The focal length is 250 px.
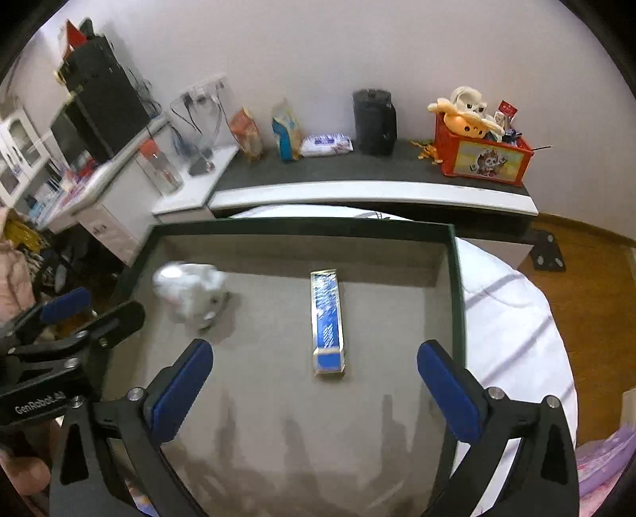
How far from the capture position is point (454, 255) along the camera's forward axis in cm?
13.7

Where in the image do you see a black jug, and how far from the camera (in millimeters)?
(374, 123), 675 millimeters

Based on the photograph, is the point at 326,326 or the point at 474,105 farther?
the point at 474,105

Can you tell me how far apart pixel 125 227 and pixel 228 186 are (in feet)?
1.488

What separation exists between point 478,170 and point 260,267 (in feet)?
2.600

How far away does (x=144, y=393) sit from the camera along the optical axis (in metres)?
0.062

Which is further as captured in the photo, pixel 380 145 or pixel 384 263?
pixel 380 145

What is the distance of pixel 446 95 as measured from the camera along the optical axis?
0.616 meters

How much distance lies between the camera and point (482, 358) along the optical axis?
0.476ft

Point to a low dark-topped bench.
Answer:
[374,171]

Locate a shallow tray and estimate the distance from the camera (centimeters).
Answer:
(302, 231), 18.9 centimeters

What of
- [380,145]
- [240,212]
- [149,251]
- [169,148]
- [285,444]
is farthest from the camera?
[169,148]

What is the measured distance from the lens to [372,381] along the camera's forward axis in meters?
0.158

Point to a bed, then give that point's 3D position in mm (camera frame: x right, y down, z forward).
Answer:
(513, 310), at (169, 32, 154)

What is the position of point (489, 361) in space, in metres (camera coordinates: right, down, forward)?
(0.133, 0.068, 0.142)

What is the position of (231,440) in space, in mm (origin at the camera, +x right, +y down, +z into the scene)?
(-64, 130, 150)

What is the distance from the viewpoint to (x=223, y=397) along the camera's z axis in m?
0.169

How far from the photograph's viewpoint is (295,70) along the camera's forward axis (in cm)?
65.4

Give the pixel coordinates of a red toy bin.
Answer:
(483,153)

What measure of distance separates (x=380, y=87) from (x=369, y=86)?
0.037 meters

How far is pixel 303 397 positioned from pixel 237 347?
7.0cm

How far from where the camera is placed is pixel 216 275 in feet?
0.640
